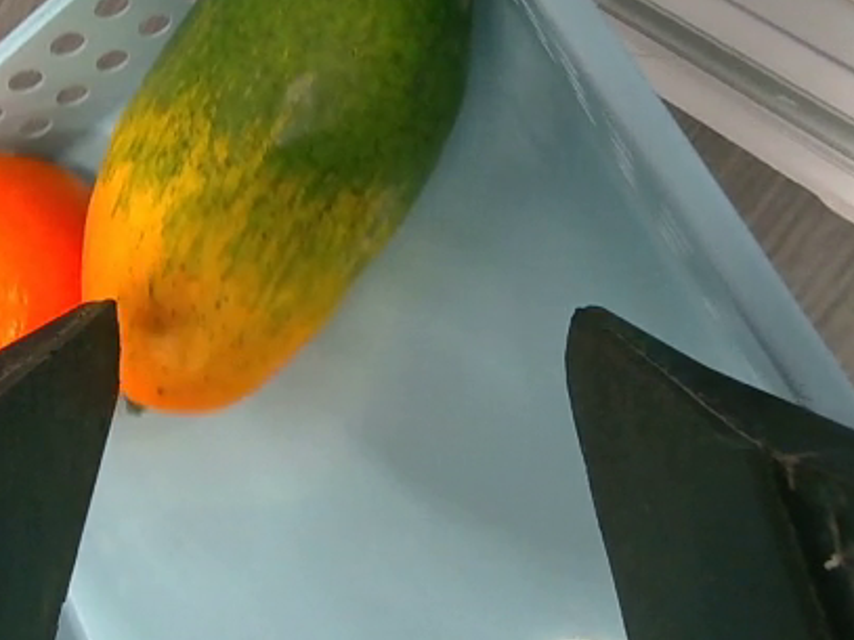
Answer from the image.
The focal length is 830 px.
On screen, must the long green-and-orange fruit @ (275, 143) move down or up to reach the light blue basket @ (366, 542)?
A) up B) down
B
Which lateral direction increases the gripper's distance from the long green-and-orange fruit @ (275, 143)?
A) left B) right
B
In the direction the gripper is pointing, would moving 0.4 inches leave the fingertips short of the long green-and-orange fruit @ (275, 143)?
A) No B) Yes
B
